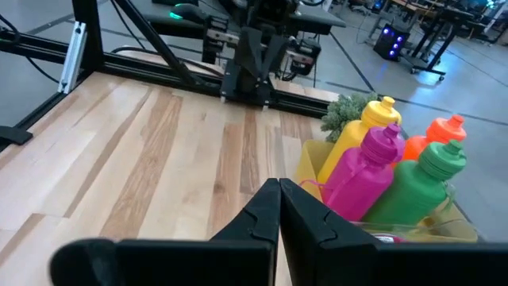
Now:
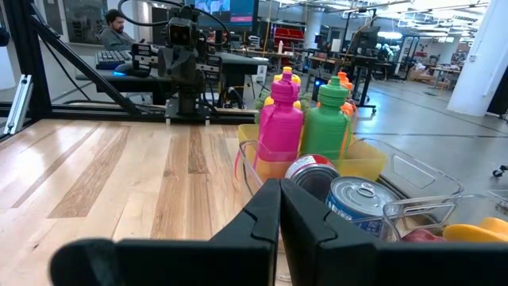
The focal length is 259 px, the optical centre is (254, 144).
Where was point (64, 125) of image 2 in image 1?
[116, 86]
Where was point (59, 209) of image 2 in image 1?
[107, 229]
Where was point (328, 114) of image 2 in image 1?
[423, 183]
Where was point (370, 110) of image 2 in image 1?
[437, 76]
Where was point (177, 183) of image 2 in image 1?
[227, 206]
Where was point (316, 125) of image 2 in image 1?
[403, 191]
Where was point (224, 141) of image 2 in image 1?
[281, 142]
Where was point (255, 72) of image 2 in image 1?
[327, 32]
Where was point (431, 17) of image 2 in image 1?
out of view
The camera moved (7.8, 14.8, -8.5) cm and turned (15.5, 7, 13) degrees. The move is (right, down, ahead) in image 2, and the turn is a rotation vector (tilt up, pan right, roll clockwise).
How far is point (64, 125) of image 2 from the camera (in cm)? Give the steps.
Match in image 1: (116, 86)
Lens distortion: small
Without the rotation = (116, 86) rotated by (-15.5, -7, -13) degrees = (71, 193)
Shift in y = 193 - 125 = 68 px
Pixels from centre = 193 - 144 = 49 px
Depth = (focal length · move down - pixels from centre · move ahead) / shift = (259 · 14.8 - 49 · (-8.5)) / 68 = (3833.2 - (-416.5)) / 68 = 4249.7 / 68 = 62.5 cm
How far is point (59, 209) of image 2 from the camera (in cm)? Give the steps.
Match in image 1: (107, 229)
Lens distortion: small
Without the rotation = (107, 229) rotated by (-15.5, -7, -13) degrees = (70, 375)
Shift in y = 375 - 209 = 166 px
Pixels from centre = 375 - 144 = 231 px
Depth = (focal length · move down - pixels from centre · move ahead) / shift = (259 · 14.8 - 231 · (-8.5)) / 166 = (3833.2 - (-1963.5)) / 166 = 5796.7 / 166 = 34.9 cm
